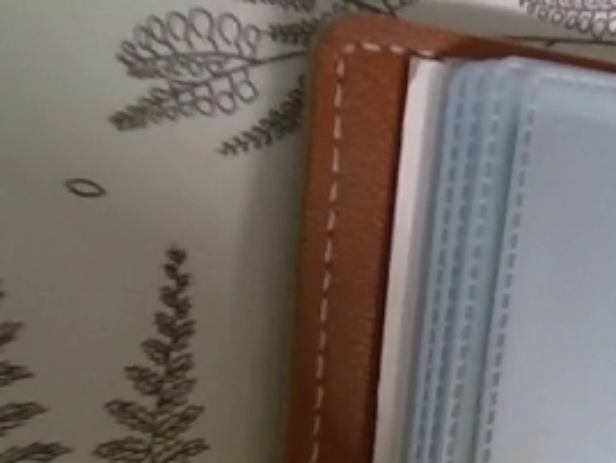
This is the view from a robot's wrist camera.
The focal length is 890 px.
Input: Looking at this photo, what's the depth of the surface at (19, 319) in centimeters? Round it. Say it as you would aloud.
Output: nine centimetres
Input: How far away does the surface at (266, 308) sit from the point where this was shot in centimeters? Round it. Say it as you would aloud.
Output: nine centimetres
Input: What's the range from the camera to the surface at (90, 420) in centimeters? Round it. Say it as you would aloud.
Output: nine centimetres
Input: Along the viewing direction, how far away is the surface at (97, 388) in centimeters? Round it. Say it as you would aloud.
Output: nine centimetres
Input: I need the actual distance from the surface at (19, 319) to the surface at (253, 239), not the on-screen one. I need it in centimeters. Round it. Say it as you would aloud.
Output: two centimetres
